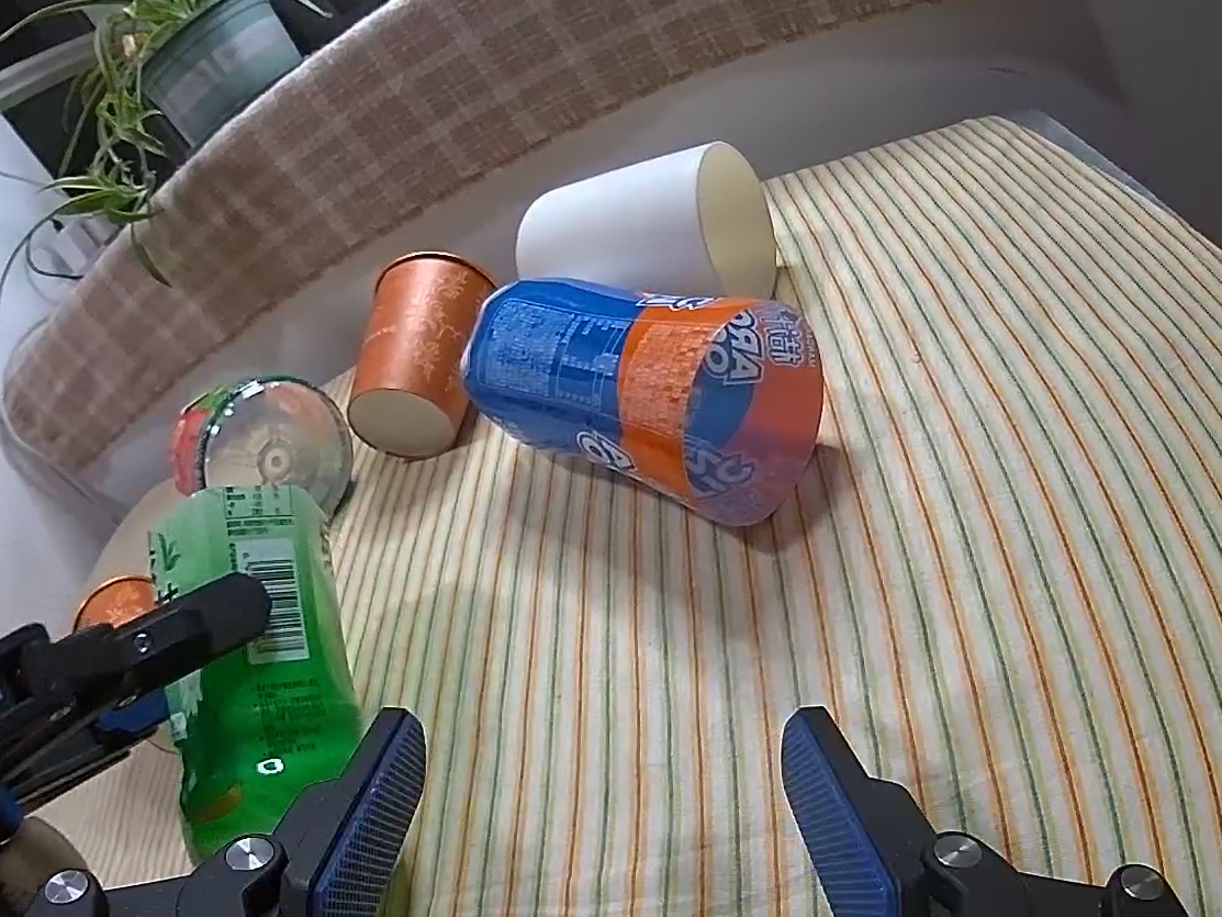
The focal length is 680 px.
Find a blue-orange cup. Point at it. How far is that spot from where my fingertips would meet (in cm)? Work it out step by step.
Where the fingertips would meet: pixel (609, 729), depth ~ 12.9 cm
Blue-orange cup: pixel (699, 400), depth ~ 16.3 cm
Forward = object depth - fingertip depth = 16.3 - 12.9 = 3.4 cm
Right of the fingertips ~ 2.3 cm
Down from the fingertips ~ -7.2 cm
Straight-line distance = sqrt(forward**2 + right**2 + down**2) = sqrt(3.4**2 + 2.3**2 + (-7.2)**2) = 8.3 cm
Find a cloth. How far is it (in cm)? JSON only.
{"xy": [1101, 569], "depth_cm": 13.9}
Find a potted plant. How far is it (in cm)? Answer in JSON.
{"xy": [187, 43], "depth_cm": 35.1}
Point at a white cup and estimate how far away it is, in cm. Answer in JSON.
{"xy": [681, 222], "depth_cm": 21.9}
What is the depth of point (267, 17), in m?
0.390
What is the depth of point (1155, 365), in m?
0.158
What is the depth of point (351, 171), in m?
0.362
